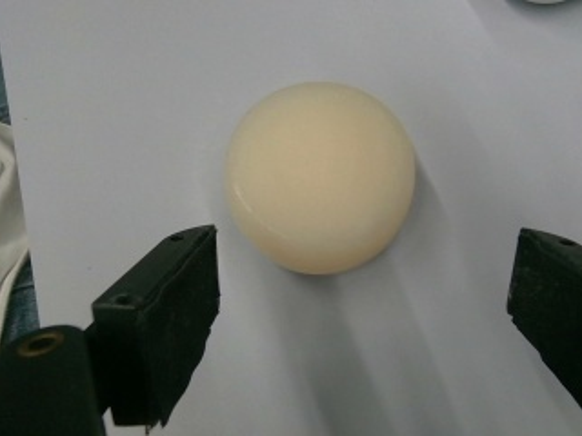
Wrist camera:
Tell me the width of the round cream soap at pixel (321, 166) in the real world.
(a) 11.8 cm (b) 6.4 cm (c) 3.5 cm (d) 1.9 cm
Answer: b
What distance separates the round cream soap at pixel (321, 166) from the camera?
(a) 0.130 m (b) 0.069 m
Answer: a
